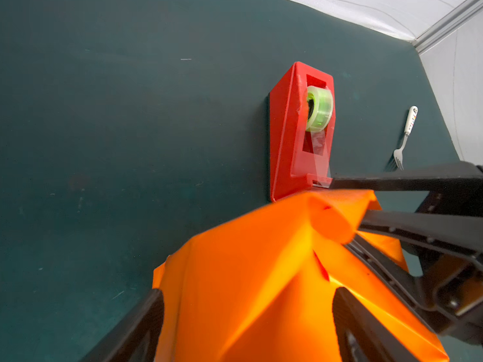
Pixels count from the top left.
Query: What's the planar correction from the current tool axis to the red tape dispenser at (x=287, y=142) (cm)?
Result: right by 4.9 centimeters and up by 1.0 centimeters
